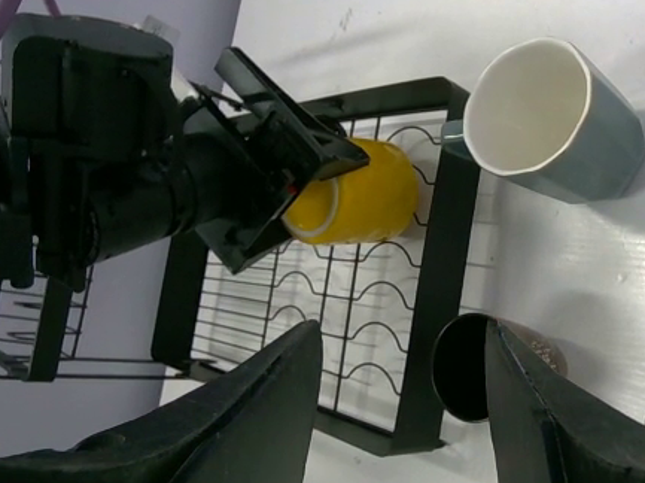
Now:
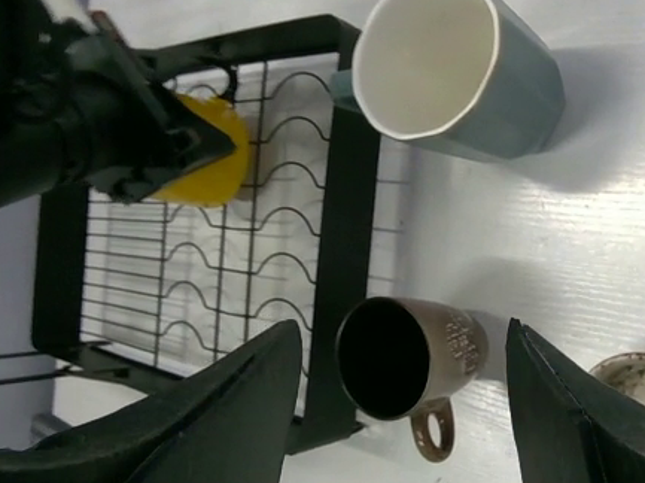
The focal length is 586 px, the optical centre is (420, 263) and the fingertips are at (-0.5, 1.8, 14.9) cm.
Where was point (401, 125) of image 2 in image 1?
[502, 163]
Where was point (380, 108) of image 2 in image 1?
[484, 148]
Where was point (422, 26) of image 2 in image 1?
[524, 84]
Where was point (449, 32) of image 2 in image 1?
[546, 89]
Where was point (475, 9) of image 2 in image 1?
[571, 71]
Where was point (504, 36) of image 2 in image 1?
[595, 92]
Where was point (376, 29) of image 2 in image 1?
[484, 86]
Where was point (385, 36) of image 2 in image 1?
[492, 92]
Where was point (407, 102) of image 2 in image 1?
[508, 145]
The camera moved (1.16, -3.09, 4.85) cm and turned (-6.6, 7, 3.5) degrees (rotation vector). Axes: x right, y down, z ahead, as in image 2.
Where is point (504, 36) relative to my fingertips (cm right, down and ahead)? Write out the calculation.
Same point in image 1: (595, 92)
Lens distortion: small
With the camera's turn undone = (595, 92) rotated by (6.6, -7, -3.5) degrees = (512, 13)
Disparity in y = 13 - 36 = -23 px
Pixels from centre = 13 - 263 = -250 px
Depth = (focal length × move down - pixels from centre × move ahead) / disparity = (586 × (-3.09) - (-250) × 4.85) / (-23) = (-1810.74 - (-1212.5)) / (-23) = -598.24 / (-23) = 26.0 cm
Right of the camera = (x - centre x) × depth / focal length = (504 - 420) × 26.0 / 586 = 3.7 cm
Down from the camera = (y - centre y) × depth / focal length = (36 - 263) × 26.0 / 586 = -10.1 cm
From the fingertips = (right, down, depth) - fingertips = (3.7, -10.1, 26.0) - (-0.5, 1.8, 14.9) = (4.2, -11.9, 11.1) cm
Would the fingertips close on that exact spot? no
